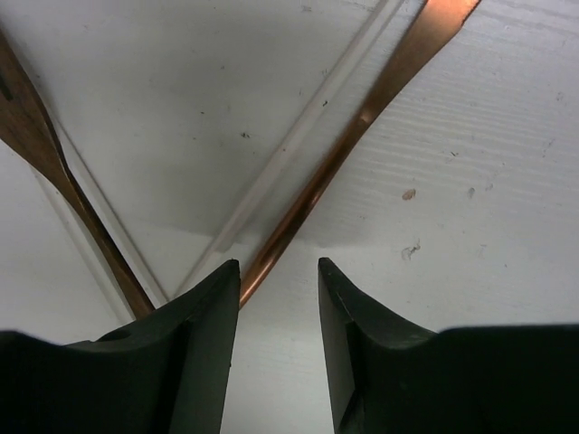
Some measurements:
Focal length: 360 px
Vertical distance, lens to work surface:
14 cm.
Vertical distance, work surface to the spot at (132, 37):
0 cm.
